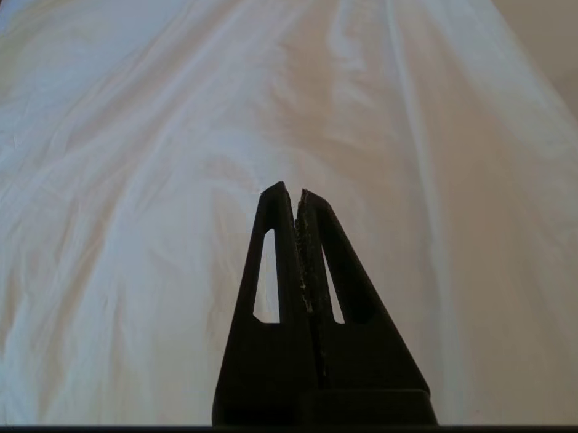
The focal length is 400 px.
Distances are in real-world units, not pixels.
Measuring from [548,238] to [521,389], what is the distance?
0.238 ft

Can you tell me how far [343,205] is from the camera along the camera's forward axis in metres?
0.236

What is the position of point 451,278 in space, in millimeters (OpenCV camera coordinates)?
(75, 29, 188)

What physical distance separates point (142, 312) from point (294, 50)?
0.832ft

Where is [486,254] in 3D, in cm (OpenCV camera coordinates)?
(9.3, 1.8, 19.3)

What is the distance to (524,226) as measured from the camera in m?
0.199

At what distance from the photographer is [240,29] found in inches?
15.98

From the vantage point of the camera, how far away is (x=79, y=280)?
34.3cm

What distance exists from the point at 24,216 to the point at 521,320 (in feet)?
1.437

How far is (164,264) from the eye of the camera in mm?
306

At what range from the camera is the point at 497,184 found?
0.689 feet

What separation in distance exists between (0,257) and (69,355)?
0.149m

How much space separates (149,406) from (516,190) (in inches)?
10.20

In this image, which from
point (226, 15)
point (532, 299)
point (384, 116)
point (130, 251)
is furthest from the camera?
point (226, 15)

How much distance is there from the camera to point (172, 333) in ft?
0.905

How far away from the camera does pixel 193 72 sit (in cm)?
40.4

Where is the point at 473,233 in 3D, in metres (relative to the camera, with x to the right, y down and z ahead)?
(0.090, 0.008, 0.199)

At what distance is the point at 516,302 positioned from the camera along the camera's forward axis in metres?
0.183

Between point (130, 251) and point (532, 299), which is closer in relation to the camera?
point (532, 299)

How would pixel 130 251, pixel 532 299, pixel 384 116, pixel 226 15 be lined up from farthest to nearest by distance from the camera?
pixel 226 15
pixel 130 251
pixel 384 116
pixel 532 299

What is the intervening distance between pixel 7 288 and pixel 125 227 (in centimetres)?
14.1

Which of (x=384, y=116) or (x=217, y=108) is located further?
(x=217, y=108)

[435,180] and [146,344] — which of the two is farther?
[146,344]
